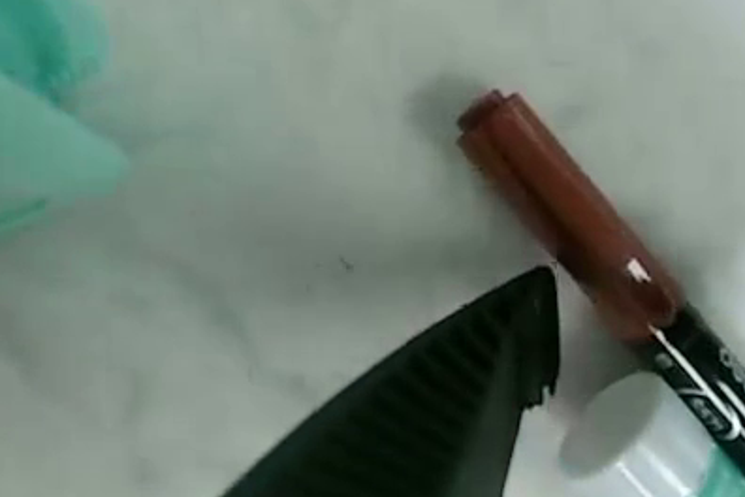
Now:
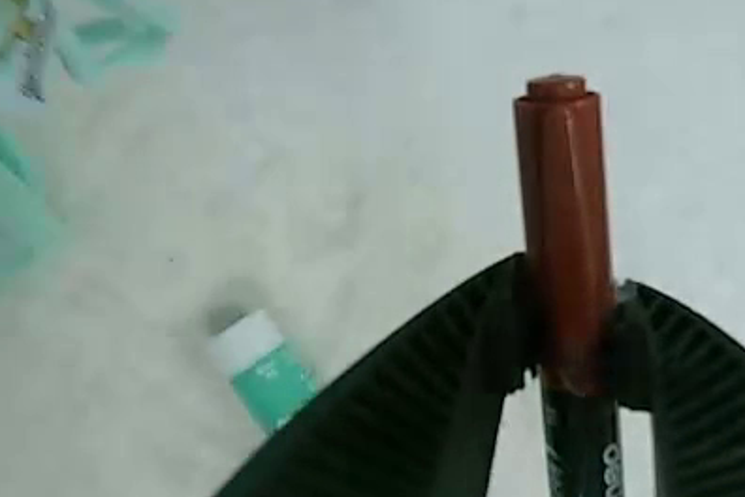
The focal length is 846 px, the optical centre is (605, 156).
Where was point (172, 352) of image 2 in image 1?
hidden
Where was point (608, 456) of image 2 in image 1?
moved
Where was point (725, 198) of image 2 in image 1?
out of view
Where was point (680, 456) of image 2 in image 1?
on the gripper
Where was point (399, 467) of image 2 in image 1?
on the gripper
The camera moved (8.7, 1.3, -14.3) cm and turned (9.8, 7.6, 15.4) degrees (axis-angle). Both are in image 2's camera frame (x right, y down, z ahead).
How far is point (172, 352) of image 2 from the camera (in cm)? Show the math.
Match in image 1: hidden, so can't triangulate
Depth by eye ≈ 25.8 cm
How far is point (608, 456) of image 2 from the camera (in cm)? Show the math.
Match in image 1: it moved, so can't triangulate
Depth by eye ≈ 13.4 cm
